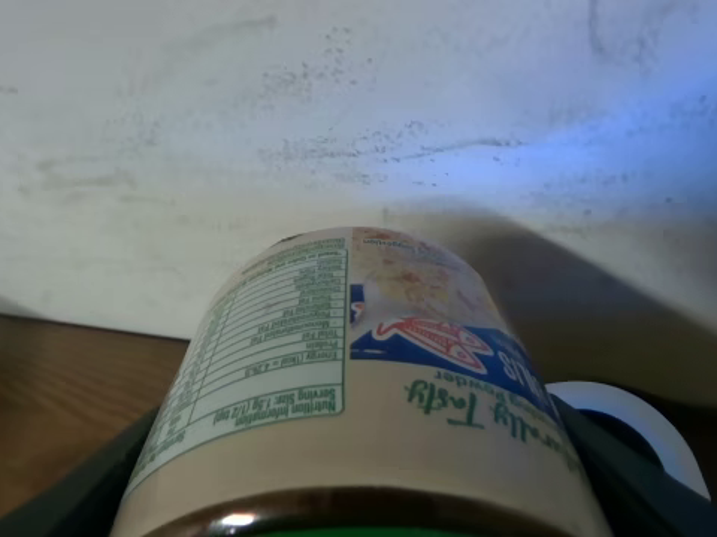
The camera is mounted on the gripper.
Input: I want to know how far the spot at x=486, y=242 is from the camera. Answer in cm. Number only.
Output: 15.0
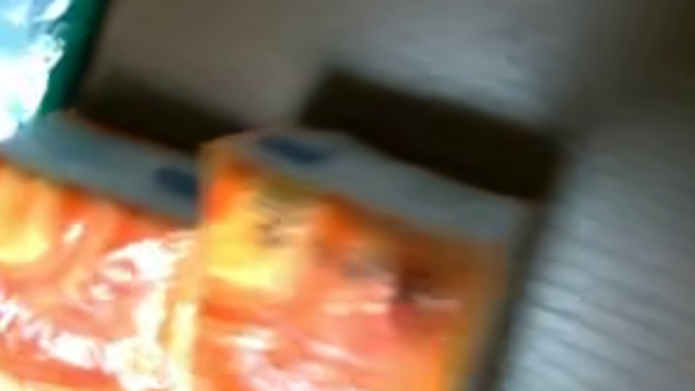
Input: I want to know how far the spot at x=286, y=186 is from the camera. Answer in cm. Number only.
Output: 11.9
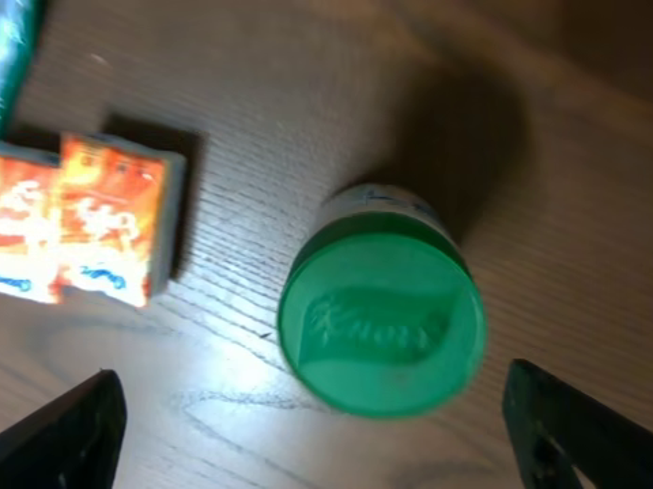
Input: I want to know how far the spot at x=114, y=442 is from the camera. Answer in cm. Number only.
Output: 8.7
